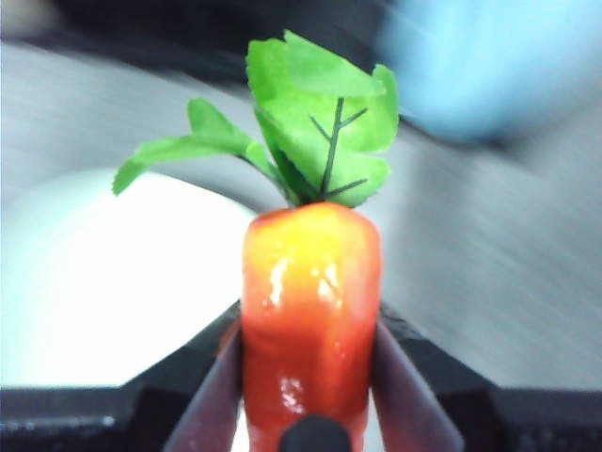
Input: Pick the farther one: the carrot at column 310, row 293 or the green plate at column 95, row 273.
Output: Between the carrot at column 310, row 293 and the green plate at column 95, row 273, the greater distance from the camera belongs to the green plate.
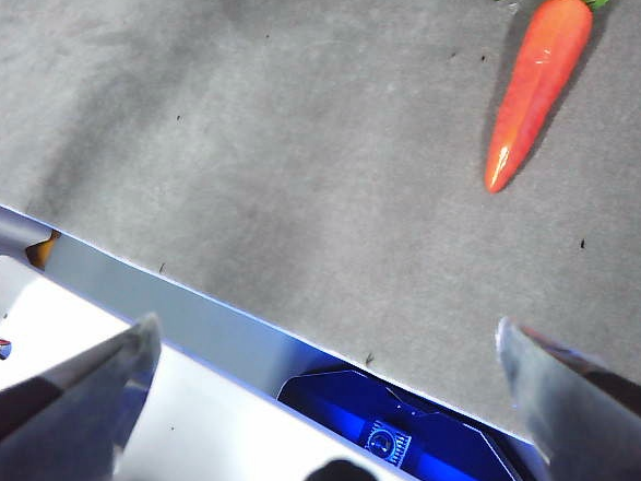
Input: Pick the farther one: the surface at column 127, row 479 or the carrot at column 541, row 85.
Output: Between the surface at column 127, row 479 and the carrot at column 541, row 85, the greater distance from the camera belongs to the surface at column 127, row 479.
